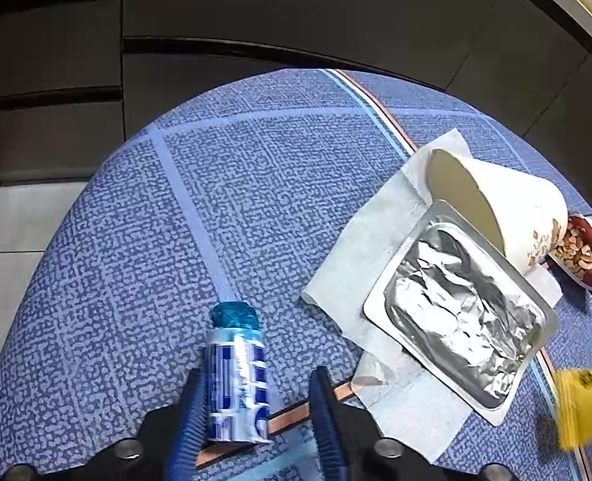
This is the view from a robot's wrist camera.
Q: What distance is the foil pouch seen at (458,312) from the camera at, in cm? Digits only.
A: 15.8
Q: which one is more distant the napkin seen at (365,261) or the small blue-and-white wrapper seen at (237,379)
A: napkin
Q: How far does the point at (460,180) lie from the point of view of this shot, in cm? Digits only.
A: 18.1
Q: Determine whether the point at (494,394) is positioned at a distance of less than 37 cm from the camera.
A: yep
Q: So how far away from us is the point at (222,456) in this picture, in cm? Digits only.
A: 10.9
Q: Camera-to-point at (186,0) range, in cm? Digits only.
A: 51.7
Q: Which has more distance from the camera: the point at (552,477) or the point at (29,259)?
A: point at (29,259)
